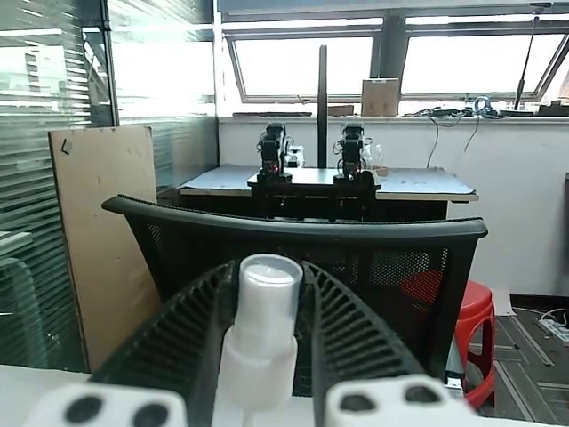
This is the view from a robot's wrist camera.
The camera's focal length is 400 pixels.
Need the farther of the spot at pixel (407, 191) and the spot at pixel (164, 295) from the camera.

The spot at pixel (407, 191).

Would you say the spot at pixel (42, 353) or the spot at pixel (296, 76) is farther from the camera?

The spot at pixel (296, 76).

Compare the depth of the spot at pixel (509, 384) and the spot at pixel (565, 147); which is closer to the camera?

The spot at pixel (509, 384).

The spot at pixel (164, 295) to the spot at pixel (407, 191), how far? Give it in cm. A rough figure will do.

112 centimetres.

